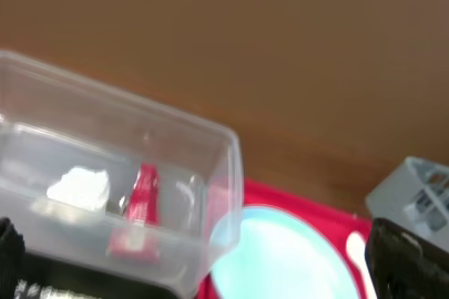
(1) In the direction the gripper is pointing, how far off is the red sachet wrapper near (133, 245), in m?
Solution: 0.161 m or so.
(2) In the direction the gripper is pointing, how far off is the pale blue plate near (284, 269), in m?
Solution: 0.231 m or so.
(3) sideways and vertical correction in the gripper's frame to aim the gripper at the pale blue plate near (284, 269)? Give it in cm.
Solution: To center the pale blue plate near (284, 269) on the tool axis, the gripper moves 10.7 cm right and 29.0 cm down.
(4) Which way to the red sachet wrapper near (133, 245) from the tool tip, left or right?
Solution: Left for the red sachet wrapper near (133, 245).
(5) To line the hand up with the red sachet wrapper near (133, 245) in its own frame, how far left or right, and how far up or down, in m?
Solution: It's 0.054 m left and 0.175 m down in the gripper's frame.
